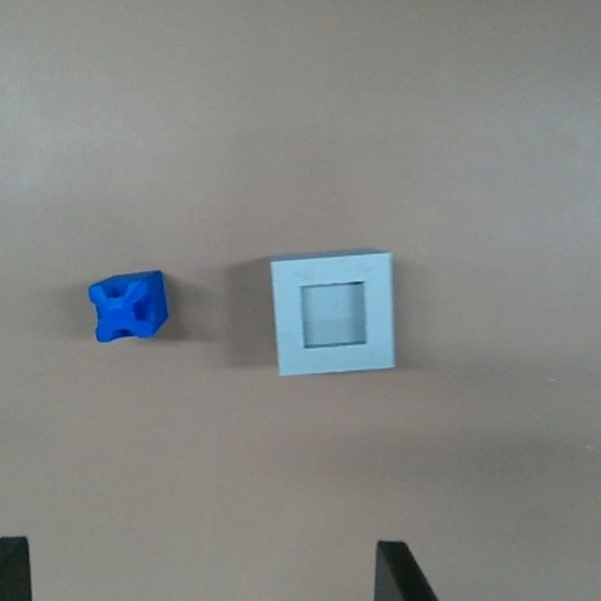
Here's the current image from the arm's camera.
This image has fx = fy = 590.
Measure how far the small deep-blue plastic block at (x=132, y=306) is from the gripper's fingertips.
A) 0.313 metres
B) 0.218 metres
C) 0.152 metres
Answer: A) 0.313 metres
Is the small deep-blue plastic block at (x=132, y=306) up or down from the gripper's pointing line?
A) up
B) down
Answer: A) up
